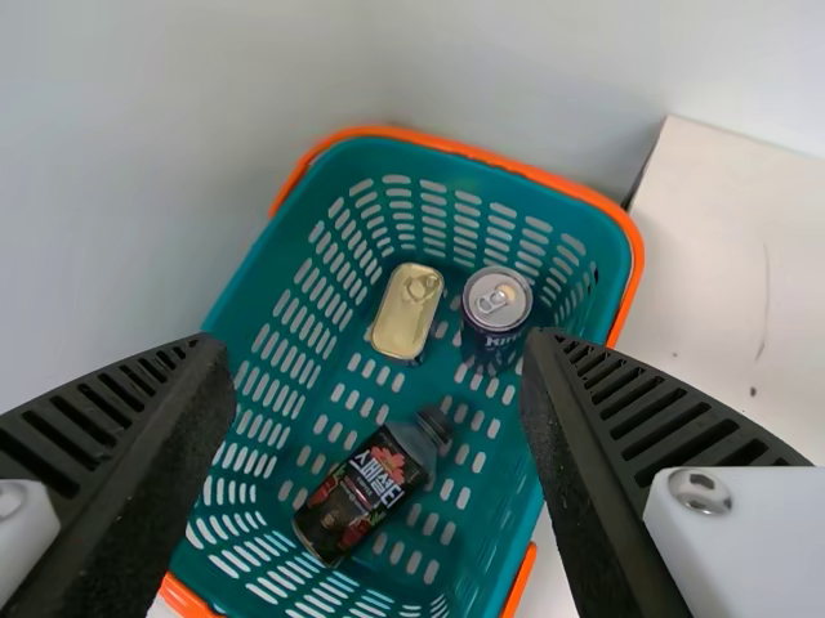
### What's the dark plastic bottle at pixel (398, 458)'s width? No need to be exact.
6 cm

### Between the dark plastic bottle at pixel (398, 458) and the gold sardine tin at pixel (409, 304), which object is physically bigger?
the dark plastic bottle

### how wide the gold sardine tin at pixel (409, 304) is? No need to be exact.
6 cm

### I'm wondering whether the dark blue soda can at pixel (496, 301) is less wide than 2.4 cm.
nope

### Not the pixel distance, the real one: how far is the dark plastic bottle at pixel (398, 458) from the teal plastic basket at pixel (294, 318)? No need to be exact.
15 cm

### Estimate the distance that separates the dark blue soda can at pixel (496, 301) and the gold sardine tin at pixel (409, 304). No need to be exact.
13 cm

